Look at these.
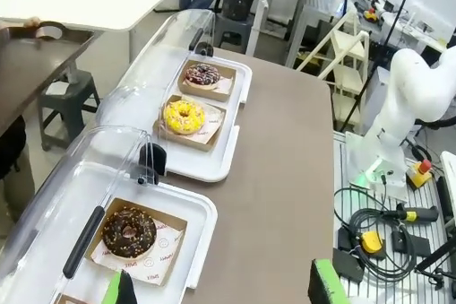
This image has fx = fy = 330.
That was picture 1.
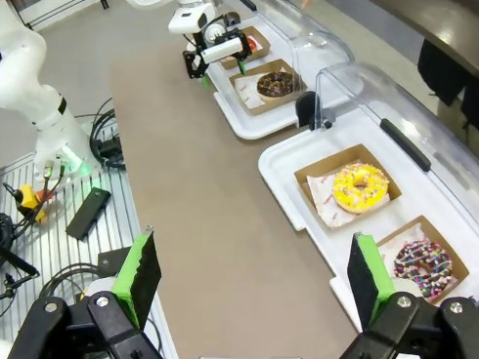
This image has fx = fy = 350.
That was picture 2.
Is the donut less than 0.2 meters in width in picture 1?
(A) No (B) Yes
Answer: B
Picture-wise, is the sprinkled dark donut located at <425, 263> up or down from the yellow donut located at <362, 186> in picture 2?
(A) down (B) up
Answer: A
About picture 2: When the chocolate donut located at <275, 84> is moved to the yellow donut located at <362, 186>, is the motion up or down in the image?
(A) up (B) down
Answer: B
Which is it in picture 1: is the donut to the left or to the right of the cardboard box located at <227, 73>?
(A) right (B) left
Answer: B
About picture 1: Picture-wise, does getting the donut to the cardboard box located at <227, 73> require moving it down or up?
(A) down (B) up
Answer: B
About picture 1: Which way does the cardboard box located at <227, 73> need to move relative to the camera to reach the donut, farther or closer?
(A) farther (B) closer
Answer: B
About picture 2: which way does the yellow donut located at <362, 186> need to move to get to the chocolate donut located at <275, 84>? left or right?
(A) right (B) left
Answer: B
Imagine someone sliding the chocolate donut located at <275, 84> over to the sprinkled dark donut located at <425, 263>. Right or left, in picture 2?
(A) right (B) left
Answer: A
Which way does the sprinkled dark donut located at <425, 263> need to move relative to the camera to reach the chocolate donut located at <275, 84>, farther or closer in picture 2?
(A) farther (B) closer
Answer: A
